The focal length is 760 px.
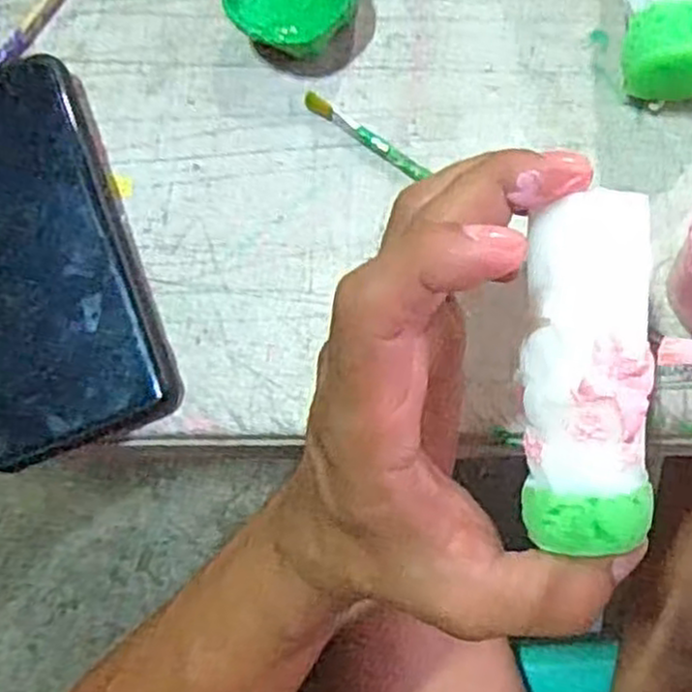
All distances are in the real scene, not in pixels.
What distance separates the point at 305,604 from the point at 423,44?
234mm

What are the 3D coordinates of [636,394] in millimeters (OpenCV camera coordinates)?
(83, 14, 204)

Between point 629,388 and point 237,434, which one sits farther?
point 237,434

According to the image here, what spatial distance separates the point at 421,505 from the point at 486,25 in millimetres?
218

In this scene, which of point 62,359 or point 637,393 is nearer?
point 637,393

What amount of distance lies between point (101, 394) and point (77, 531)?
911mm

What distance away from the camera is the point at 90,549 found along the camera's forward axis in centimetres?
116.8

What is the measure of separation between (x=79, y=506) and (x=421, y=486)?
1.033 m

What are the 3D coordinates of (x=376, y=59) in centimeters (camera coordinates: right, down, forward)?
(1.6, -12.5, 33.4)

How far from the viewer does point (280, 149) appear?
1.098 feet

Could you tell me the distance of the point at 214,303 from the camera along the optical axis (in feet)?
1.082

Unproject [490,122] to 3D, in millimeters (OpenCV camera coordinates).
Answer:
(62, -95, 316)

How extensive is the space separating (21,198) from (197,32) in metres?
0.103

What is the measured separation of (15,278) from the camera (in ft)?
1.097

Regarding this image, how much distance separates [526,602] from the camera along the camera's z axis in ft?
0.703

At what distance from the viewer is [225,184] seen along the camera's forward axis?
33.8cm

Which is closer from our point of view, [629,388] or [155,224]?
[629,388]

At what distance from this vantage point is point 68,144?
351mm

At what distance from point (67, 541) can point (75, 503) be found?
54mm

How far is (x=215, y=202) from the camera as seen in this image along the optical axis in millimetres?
338

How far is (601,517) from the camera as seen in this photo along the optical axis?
0.686 feet
